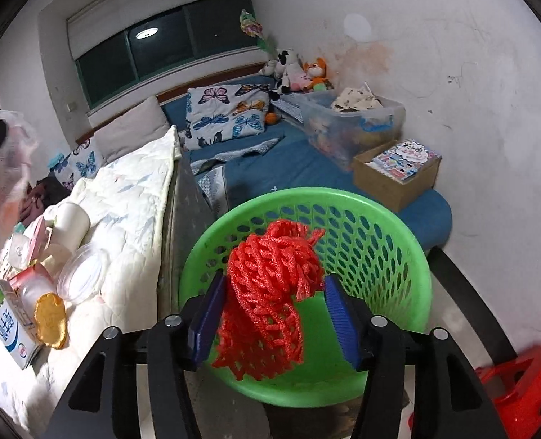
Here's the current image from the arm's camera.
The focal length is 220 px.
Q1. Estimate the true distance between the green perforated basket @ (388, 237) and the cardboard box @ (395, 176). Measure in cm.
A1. 46.4

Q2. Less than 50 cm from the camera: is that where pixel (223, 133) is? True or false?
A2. false

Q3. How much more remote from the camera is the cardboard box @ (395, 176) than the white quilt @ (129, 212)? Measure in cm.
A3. 30.1

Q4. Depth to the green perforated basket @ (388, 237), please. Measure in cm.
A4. 24.7

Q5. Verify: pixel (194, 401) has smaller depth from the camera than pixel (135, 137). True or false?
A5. true

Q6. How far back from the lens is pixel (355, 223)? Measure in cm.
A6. 29.3

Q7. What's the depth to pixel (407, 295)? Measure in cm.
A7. 19.1

